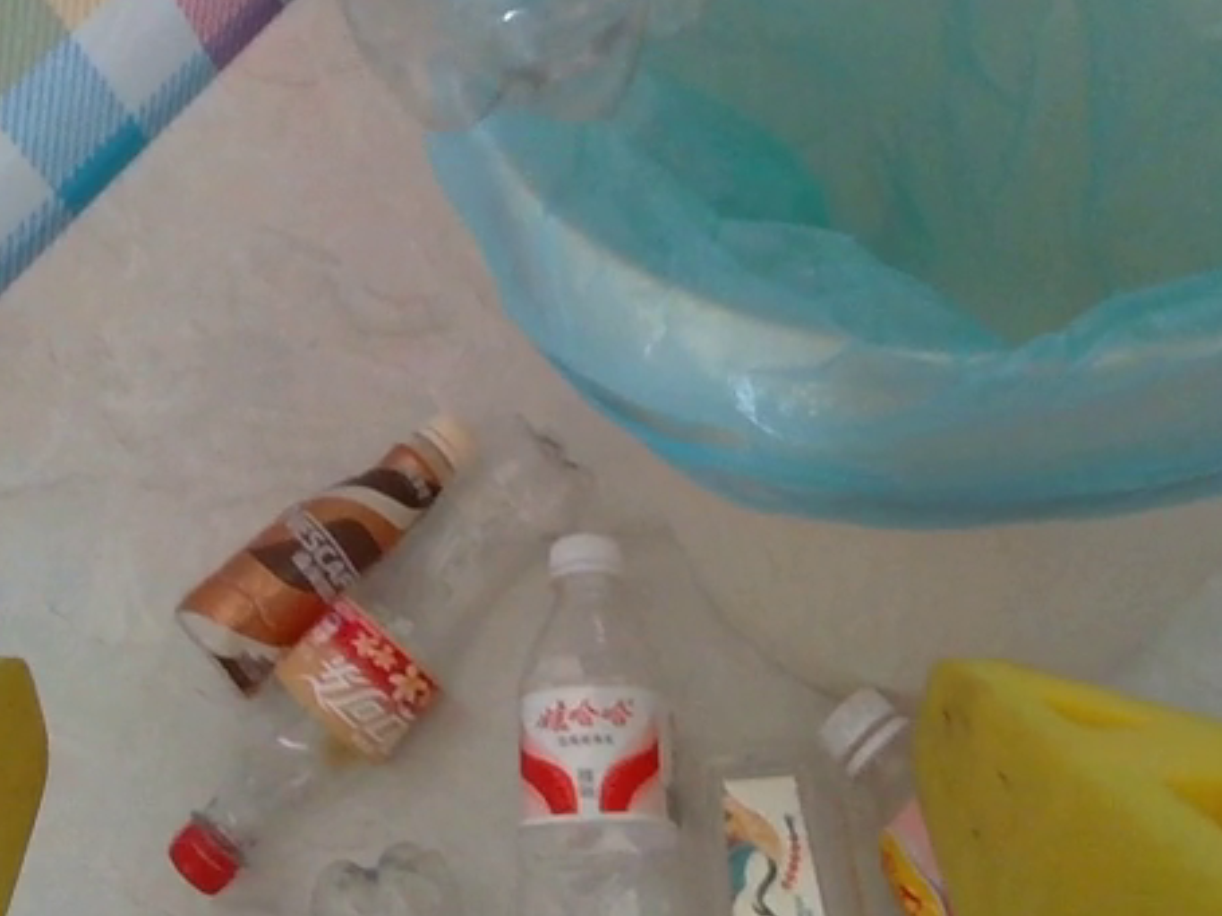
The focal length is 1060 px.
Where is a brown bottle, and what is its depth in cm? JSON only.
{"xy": [269, 594], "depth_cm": 47.7}
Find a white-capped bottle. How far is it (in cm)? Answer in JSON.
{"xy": [597, 839], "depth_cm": 37.8}
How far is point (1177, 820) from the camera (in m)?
0.063
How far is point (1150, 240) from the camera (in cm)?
35.5
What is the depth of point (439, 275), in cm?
63.9
